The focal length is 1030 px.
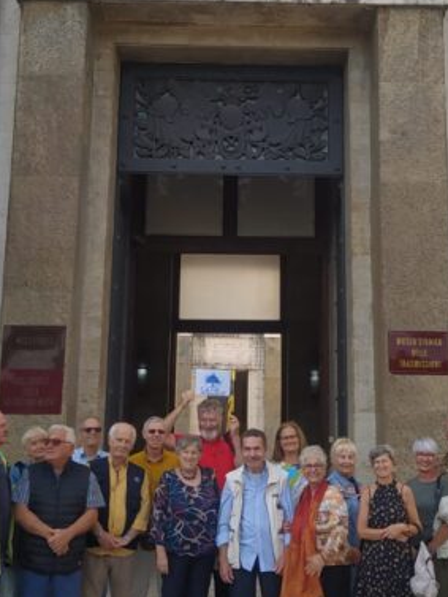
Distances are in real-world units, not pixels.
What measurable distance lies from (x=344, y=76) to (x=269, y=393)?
10.8 meters

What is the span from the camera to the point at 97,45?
36.9 feet

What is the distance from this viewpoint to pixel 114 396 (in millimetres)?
11566

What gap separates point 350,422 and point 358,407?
0.57 ft

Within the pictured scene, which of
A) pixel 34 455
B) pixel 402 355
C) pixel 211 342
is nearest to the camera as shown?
pixel 34 455

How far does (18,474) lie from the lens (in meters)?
7.25

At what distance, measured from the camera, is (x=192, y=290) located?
18.8 meters

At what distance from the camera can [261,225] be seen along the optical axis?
16912 millimetres

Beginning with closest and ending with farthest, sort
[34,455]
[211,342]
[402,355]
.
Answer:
[34,455]
[402,355]
[211,342]

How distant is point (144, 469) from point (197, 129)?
4860 mm

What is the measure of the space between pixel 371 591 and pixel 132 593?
1.87 meters

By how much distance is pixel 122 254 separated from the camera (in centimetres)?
1211

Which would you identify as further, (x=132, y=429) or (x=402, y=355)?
(x=402, y=355)

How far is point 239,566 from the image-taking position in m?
7.24

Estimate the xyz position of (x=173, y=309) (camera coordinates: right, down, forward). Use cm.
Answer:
(-88, 17, 1817)

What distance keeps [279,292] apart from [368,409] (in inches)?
312

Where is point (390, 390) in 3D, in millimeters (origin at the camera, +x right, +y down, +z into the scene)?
(1624, 880, 10233)

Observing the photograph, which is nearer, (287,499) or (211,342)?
(287,499)

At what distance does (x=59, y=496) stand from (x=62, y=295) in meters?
3.52

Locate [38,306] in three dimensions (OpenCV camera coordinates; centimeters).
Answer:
(-182, 6, 1030)

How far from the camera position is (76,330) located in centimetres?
1083

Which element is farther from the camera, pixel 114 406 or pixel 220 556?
pixel 114 406

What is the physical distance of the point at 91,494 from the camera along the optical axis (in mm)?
7160
